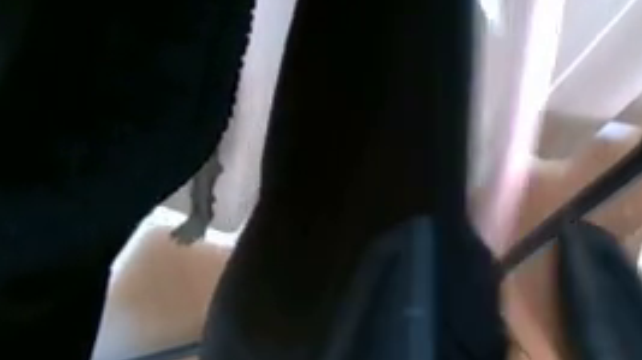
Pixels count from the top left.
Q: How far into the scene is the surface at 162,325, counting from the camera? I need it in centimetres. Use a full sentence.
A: The surface at 162,325 appears at a camera distance of 117.4 centimetres.
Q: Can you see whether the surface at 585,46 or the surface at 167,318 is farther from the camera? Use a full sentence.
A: In terms of distance to the camera, between the surface at 585,46 and the surface at 167,318 the larger belongs to the surface at 167,318.
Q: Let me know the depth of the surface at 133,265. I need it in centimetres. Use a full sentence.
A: The surface at 133,265 is at a depth of 120.8 centimetres.
